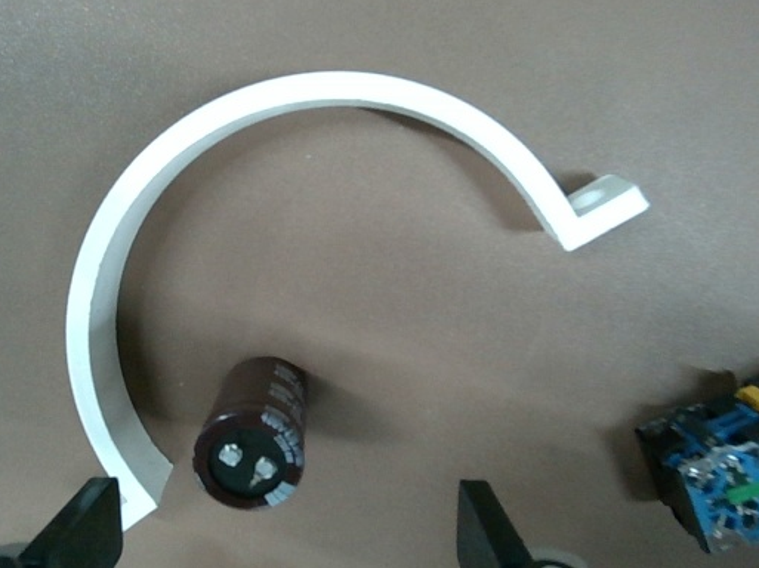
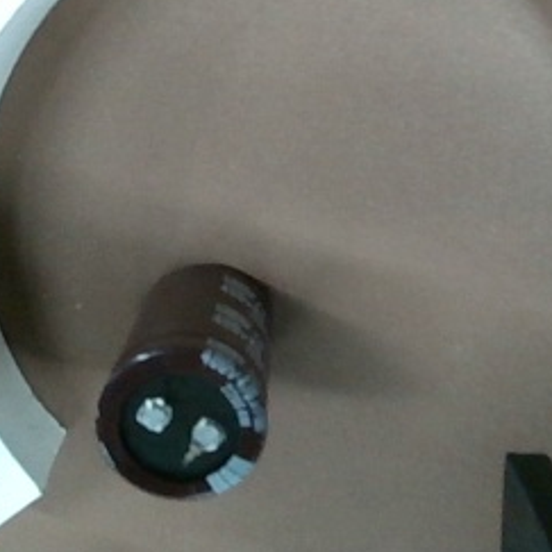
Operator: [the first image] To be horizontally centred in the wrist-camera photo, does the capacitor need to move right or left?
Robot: Right
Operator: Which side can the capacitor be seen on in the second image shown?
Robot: Left
